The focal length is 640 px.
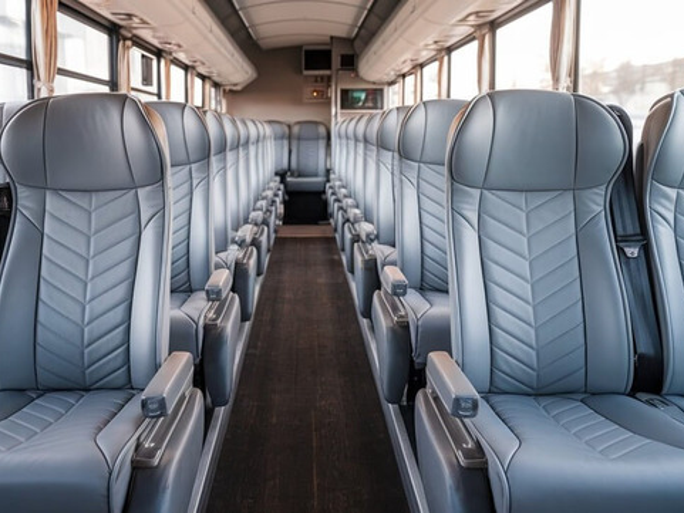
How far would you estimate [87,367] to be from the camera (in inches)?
74.6

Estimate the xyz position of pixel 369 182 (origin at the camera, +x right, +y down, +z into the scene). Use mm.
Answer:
(202, -559, 4897)

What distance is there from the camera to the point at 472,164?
2.01m

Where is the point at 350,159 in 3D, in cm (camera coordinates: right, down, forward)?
(8, -98, 658)

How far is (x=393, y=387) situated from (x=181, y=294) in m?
1.07

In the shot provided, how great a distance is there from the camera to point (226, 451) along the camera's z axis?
2.75 metres

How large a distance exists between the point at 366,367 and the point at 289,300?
62.9 inches

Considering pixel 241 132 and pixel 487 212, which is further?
pixel 241 132

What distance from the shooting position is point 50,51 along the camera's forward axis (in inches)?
194

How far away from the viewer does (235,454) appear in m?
2.73

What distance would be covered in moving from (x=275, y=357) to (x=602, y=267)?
2.35 meters

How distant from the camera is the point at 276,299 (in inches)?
209

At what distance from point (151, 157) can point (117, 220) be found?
0.73 ft

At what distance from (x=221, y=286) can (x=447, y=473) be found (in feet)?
4.15

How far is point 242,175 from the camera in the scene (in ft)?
16.4

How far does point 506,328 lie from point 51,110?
1.52 meters

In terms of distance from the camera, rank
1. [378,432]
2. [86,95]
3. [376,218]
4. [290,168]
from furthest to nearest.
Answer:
[290,168] → [376,218] → [378,432] → [86,95]

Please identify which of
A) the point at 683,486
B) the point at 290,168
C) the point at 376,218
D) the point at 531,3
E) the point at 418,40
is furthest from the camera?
the point at 290,168

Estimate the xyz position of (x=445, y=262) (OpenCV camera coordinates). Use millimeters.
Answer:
(501, 28, 3154)

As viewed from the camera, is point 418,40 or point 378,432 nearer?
point 378,432

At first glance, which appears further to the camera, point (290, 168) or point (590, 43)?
point (290, 168)

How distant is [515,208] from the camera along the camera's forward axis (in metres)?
2.01

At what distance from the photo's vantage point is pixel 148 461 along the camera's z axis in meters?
1.50
